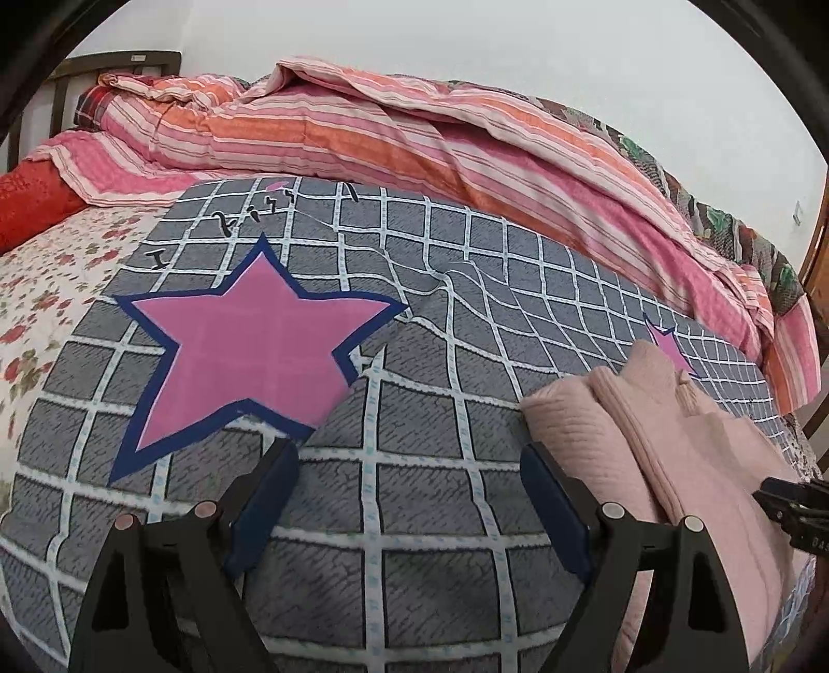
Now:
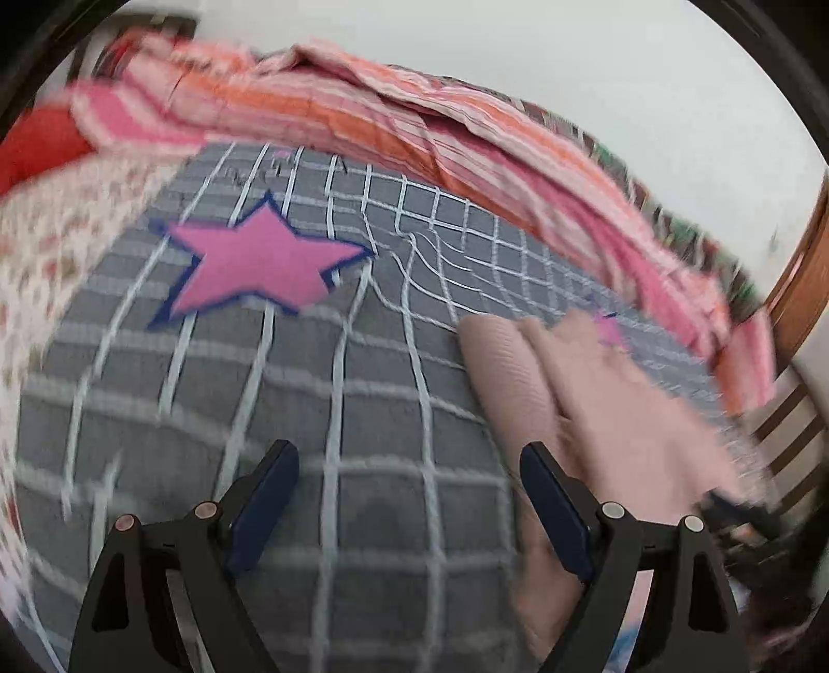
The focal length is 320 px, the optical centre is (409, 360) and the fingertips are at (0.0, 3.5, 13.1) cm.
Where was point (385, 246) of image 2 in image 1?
[416, 292]
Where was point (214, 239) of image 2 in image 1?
[196, 310]
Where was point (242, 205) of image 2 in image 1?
[231, 257]
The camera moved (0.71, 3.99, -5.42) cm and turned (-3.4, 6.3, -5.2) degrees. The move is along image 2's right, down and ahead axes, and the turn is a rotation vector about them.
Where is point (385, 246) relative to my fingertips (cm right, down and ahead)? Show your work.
Match in image 1: (416, 292)
Lens distortion: too large to triangulate
Depth by eye ≈ 29.1 cm
Right of the camera ≈ -2.3 cm
Down from the camera ≈ -10.9 cm
Offset = (right, down, depth) - fingertips = (-2.3, -10.9, 29.1) - (0.0, 3.5, 13.1) = (-2.3, -14.4, 16.0) cm
Between the fingers? no
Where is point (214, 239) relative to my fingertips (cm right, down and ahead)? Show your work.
Match in image 1: (196, 310)
Lens distortion: too large to triangulate
Depth by eye ≈ 18.8 cm
Right of the camera ≈ -14.2 cm
Down from the camera ≈ -8.8 cm
Offset = (right, down, depth) - fingertips = (-14.2, -8.8, 18.8) - (0.0, 3.5, 13.1) = (-14.2, -12.3, 5.7) cm
Between the fingers? no
